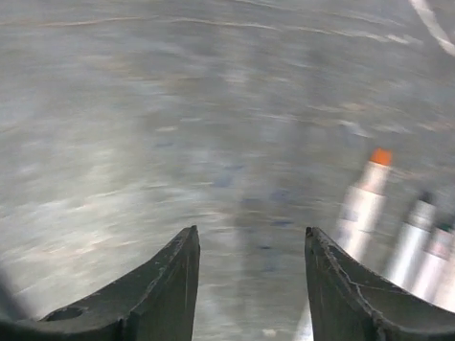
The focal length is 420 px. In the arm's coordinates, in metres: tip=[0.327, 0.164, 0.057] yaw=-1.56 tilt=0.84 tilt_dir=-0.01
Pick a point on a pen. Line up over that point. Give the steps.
Pen: at (364, 199)
Going straight down, the gripper lands at: (251, 219)
Gap right in the picture ≈ 0.053 m
Gap up in the picture ≈ 0.009 m
Picture right, in the arm's axes = (cos(yaw), sin(yaw)) = (cos(-1.56), sin(-1.56)) = (0.011, -1.000)
Picture up, in the arm's axes = (-sin(yaw), cos(yaw)) = (1.000, 0.011)
Move = gap right × picture right + gap up × picture up = 0.053 × (0.011, -1.000) + 0.009 × (1.000, 0.011) = (0.010, -0.053) m
Target = tip + move = (0.327, 0.164) + (0.010, -0.053) = (0.337, 0.111) m
Distance to move = √(0.010² + (-0.053)²) = 0.054 m
Lined up before the move (within 0.02 m)? 0.054 ≥ 0.02, so no
